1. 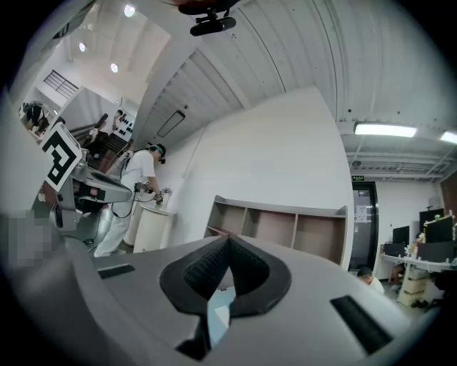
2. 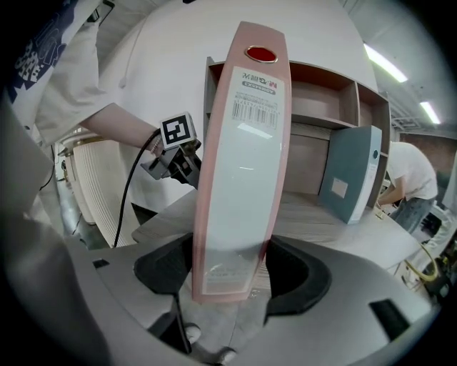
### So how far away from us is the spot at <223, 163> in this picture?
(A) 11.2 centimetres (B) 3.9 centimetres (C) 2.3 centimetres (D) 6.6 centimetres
D

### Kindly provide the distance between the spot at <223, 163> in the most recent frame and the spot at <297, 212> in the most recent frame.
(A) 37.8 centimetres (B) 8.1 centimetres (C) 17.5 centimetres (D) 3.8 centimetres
A

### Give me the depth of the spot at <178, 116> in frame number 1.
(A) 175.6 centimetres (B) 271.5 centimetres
A

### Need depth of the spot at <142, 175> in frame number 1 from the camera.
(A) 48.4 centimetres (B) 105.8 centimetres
B

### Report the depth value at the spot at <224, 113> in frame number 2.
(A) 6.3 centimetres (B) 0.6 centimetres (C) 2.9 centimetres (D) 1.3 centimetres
A

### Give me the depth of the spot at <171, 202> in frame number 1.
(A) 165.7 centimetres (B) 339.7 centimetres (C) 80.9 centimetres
A

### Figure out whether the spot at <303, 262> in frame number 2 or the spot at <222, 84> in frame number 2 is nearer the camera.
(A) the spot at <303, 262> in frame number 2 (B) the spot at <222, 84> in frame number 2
A

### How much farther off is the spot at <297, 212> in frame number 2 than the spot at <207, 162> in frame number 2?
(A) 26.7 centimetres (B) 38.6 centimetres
A

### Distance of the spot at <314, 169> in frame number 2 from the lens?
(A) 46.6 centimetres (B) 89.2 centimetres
A

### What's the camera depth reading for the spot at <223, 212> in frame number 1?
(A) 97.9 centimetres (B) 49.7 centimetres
A

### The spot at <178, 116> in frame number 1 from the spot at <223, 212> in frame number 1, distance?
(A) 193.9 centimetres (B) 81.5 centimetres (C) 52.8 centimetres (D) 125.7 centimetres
A

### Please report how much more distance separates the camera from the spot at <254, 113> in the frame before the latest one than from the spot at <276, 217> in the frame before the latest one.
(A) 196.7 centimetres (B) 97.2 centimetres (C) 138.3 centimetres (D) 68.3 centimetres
D

